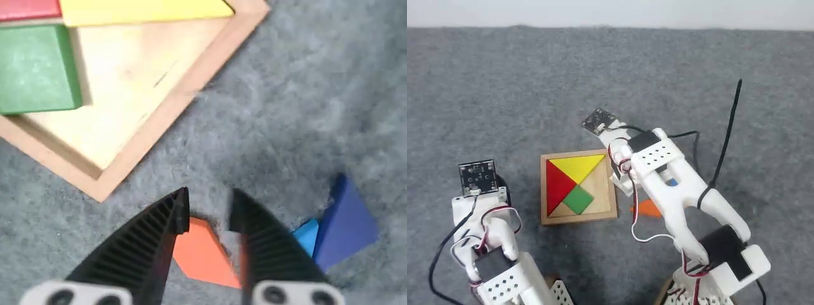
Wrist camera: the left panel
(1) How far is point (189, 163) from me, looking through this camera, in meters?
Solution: Approx. 0.151 m.
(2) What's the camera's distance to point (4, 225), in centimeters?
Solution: Approx. 16.3 cm.
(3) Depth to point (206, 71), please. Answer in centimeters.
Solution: Approx. 12.5 cm.
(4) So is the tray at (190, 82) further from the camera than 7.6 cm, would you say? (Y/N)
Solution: Y.
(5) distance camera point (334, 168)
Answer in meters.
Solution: Approx. 0.152 m.
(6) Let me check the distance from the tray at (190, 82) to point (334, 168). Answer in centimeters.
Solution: Approx. 8.8 cm.
